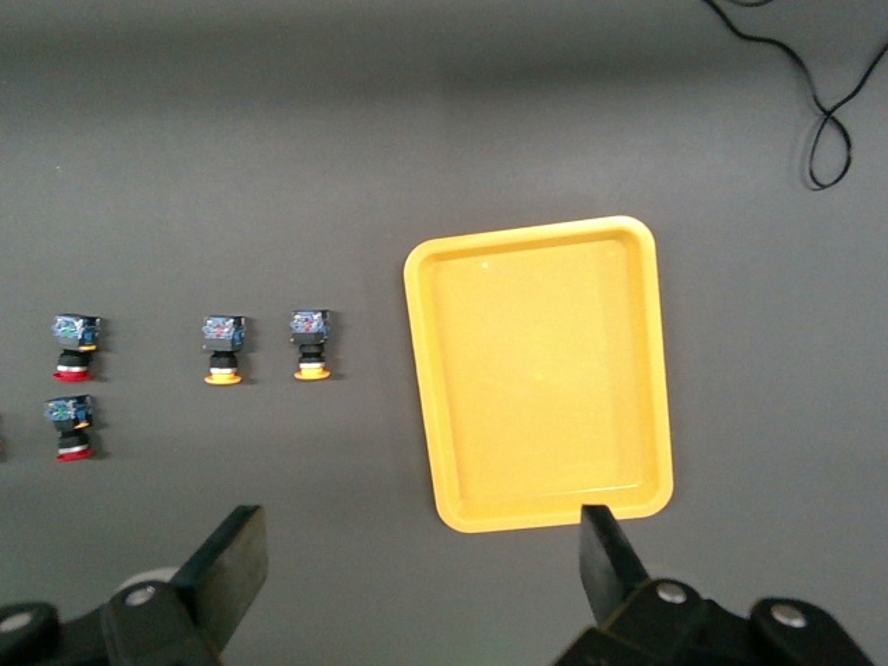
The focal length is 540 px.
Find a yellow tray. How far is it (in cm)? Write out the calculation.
Position in the image: (534, 319)
Edge pixels: (526, 228), (554, 523)
Span in pixels = √((554 − 526)² + (523 − 228)²) = 296 px
Physical span ≈ 33.1 cm
Distance = focal length × physical span ÷ span in pixels = 540 × 33.1 ÷ 296 = 60.4 cm
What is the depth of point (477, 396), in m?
0.62
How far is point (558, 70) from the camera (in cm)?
56.4
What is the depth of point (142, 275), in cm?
63.4
